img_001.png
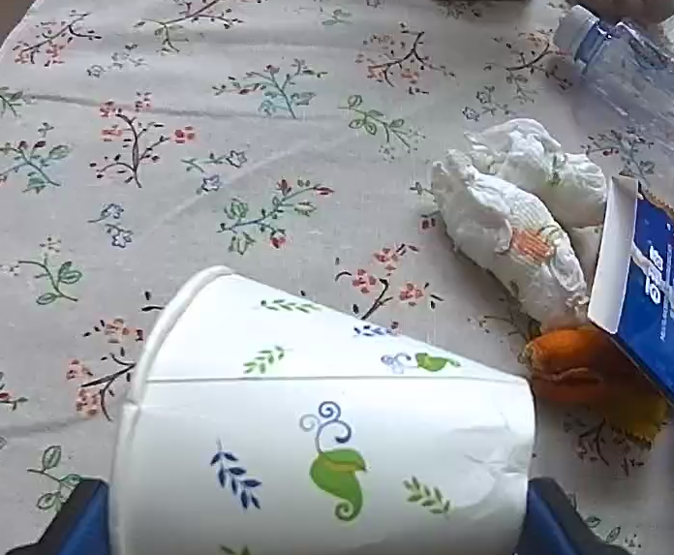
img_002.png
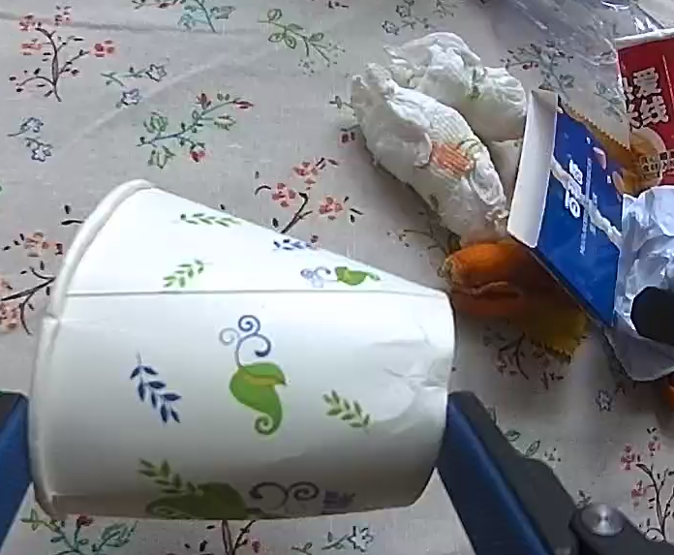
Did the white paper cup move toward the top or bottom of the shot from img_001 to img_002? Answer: Top.
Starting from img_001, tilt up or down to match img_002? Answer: Down.
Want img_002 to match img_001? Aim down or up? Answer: Up.
